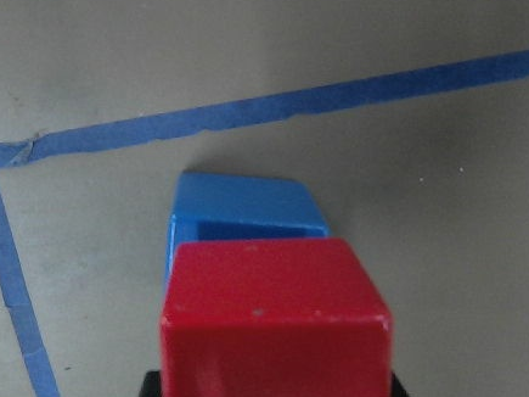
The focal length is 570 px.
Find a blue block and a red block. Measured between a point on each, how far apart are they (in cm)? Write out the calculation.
Blue block: pixel (217, 207), depth: about 17.9 cm
Red block: pixel (276, 326), depth: about 12.2 cm
Gap across the image: about 2.8 cm
Depth gap = 17.9 - 12.2 = 5.7 cm
Straight-line distance = sqrt(gap across the image^2 + depth gap^2) = sqrt(2.8^2 + 5.7^2) = 6.4 cm
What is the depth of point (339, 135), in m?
0.212
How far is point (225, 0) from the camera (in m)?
0.197
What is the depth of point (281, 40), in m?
0.202
